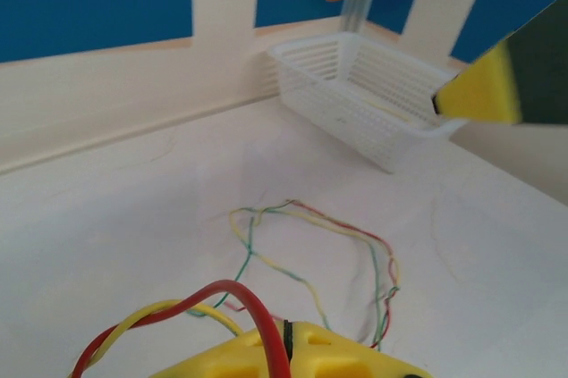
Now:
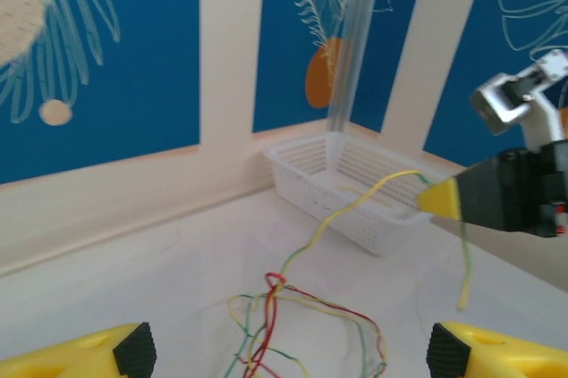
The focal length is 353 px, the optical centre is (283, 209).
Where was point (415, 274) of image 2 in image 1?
[431, 195]
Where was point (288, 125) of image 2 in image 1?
[296, 21]
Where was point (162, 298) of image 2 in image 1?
[154, 212]
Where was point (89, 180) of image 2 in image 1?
[62, 73]
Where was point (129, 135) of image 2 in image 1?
[105, 17]
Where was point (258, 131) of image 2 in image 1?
[261, 26]
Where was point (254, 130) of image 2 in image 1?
[257, 25]
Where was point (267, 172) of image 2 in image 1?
[269, 77]
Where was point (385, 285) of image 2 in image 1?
[399, 205]
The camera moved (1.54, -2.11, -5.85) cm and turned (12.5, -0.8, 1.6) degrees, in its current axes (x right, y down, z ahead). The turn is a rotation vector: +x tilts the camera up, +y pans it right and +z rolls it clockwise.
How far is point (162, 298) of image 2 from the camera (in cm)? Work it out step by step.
In image 1: (154, 212)
Lens distortion: small
With the camera's turn undone = (154, 212) rotated by (-12.5, 0.8, -1.6) degrees = (157, 294)
Disparity in x = 157 - 162 = -5 px, too small to triangulate
Depth: about 49.5 cm
